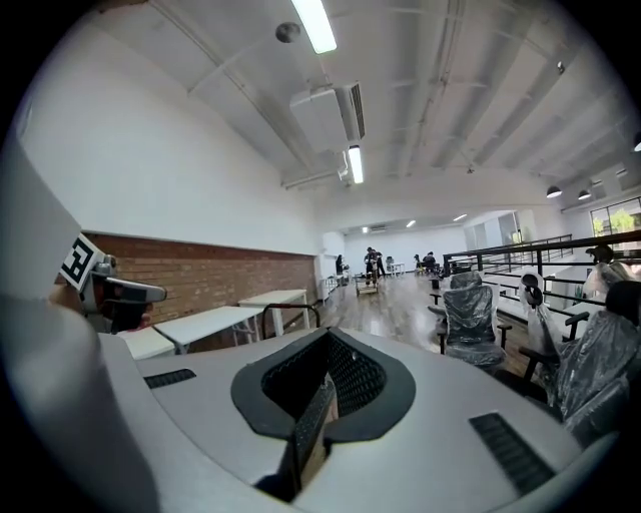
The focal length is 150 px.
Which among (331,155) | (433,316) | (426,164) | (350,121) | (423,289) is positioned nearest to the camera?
(350,121)

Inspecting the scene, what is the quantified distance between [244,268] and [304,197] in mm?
2675

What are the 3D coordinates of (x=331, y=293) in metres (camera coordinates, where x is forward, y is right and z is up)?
(5.527, 0.142, -1.379)

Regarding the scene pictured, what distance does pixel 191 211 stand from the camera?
1.097m

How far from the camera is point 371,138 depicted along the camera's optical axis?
2474mm

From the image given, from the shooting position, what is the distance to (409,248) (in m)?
5.235

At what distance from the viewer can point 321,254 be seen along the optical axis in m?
4.498

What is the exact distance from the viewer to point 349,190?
4.206m

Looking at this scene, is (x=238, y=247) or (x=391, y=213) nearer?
(x=238, y=247)

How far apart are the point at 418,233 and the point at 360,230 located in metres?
2.228

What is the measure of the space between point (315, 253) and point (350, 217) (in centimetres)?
140.2

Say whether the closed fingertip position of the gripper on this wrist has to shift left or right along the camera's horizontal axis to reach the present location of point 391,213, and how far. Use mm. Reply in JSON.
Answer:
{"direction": "right", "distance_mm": 1733}

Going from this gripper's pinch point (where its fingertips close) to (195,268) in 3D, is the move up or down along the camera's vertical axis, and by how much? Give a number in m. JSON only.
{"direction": "down", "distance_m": 0.065}

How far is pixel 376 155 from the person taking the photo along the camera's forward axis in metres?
2.994

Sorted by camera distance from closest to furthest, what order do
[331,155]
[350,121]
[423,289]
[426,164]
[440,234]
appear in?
[350,121] < [331,155] < [426,164] < [423,289] < [440,234]

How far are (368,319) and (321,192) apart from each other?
368.0 cm

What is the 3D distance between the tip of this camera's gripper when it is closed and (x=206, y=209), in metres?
1.750

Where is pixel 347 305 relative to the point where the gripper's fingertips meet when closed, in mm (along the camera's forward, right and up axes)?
(3665, 517, -1210)

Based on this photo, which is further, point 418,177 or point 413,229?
point 413,229

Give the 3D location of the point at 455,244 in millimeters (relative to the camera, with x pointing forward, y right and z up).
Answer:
(4725, 4840, 419)

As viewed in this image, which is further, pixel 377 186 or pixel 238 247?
pixel 377 186

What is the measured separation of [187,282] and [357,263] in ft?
17.274

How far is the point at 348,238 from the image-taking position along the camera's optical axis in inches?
229.70

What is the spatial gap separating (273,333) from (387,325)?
1858 mm

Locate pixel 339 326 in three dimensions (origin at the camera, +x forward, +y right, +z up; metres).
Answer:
(2.504, 0.206, -1.227)

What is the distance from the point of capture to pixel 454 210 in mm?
3284

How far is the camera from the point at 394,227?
5.245 metres
